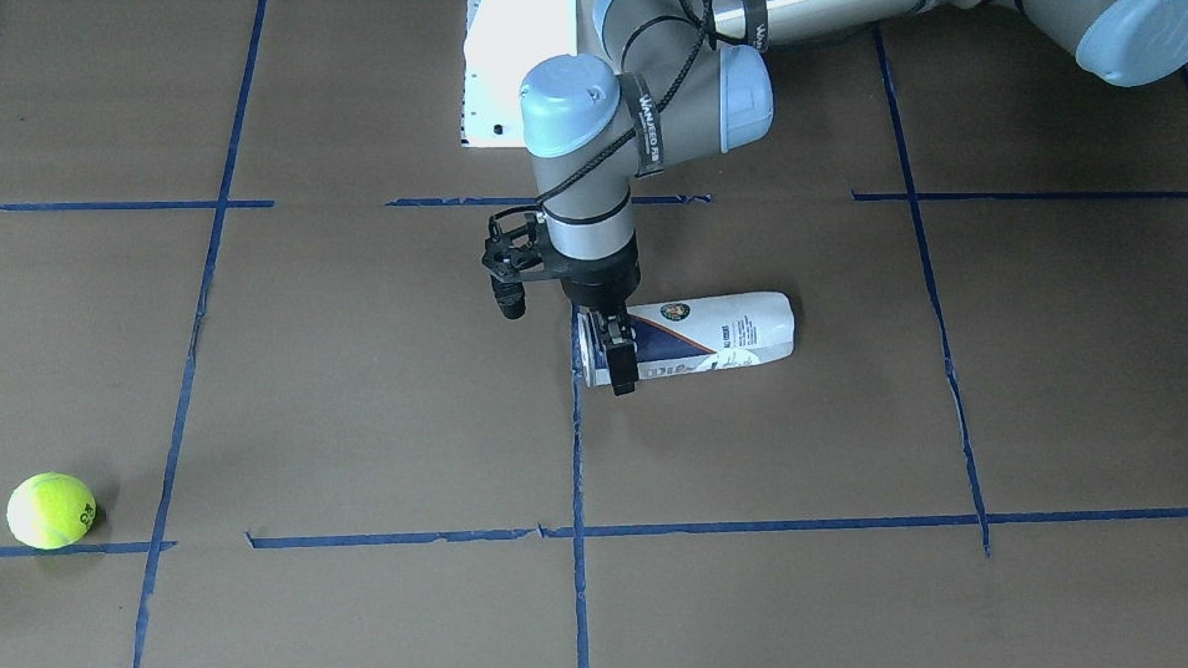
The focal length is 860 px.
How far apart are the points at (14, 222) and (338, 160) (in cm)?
35.4
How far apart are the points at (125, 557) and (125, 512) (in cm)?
4.3
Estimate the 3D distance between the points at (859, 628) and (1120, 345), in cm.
45.1
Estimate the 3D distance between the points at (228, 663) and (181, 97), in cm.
68.1
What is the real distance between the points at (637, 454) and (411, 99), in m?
0.542
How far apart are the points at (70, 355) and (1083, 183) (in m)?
1.152
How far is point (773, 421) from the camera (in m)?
0.888
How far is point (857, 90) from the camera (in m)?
1.083
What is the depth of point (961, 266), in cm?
98.1
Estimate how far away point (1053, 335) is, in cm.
94.8
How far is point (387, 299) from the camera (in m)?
0.929
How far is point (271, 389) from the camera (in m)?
0.879
